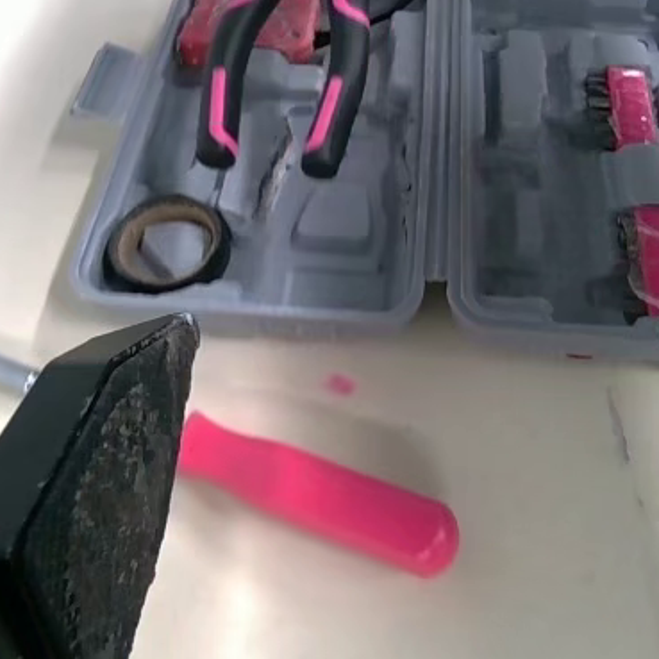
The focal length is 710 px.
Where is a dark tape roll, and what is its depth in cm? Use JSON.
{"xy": [165, 209], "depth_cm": 25.0}
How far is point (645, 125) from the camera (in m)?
0.27
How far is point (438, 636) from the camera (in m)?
0.19
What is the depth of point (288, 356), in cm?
23.6
